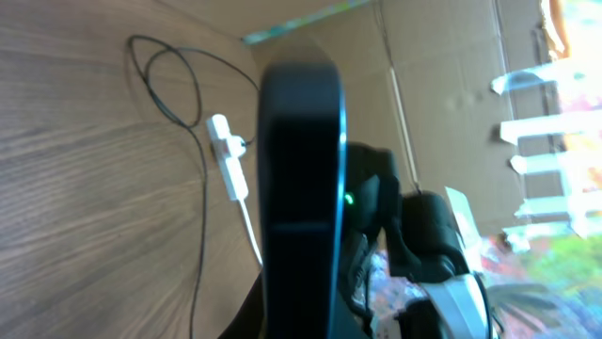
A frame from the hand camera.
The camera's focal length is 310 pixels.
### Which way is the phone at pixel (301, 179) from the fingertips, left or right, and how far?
For the fingers to line up with the phone at pixel (301, 179), the hand should shift 0.1cm to the right.

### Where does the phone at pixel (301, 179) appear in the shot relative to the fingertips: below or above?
The phone at pixel (301, 179) appears above the fingertips in the shot.

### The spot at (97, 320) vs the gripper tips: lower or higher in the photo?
In the photo, the spot at (97, 320) appears lower than the gripper tips.

